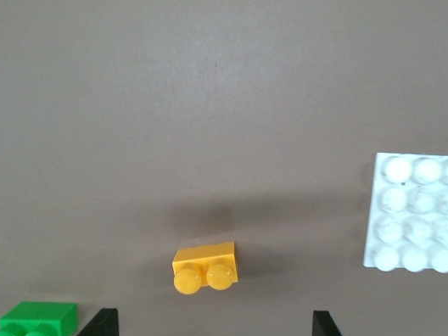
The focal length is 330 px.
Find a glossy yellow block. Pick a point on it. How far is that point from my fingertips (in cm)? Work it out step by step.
Where the fingertips would meet: pixel (217, 317), depth ≈ 16.4 cm
Glossy yellow block: pixel (210, 265), depth ≈ 32.5 cm
Ahead = object depth − fingertip depth = 32.5 − 16.4 = 16.1 cm
Right of the fingertips ≈ -1.7 cm
Down from the fingertips ≈ 0.9 cm
Total distance = √(ahead² + right² + down²) = √(16.1² + (-1.7)² + 0.9²) = 16.2 cm
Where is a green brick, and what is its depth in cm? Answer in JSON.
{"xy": [37, 327], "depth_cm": 32.8}
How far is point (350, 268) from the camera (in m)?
0.370
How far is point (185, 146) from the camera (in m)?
0.339
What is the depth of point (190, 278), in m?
0.311
